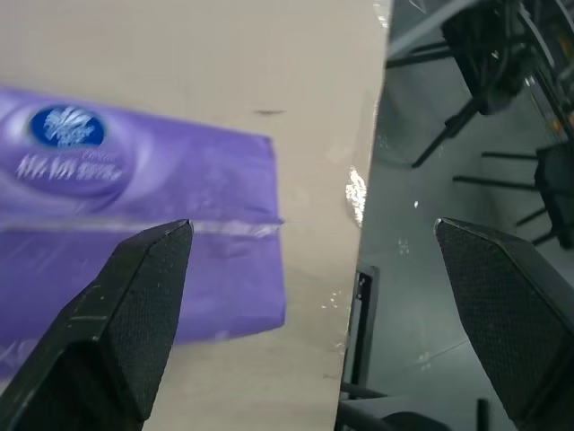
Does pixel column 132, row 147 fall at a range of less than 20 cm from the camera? yes
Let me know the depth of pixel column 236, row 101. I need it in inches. approx. 8.1 in
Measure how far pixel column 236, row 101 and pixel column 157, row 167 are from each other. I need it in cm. approx. 7.8 cm
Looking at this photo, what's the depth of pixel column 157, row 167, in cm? approx. 14.9 cm
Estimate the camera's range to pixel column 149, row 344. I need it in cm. approx. 7.1 cm
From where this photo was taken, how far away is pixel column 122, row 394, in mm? approx. 63 mm
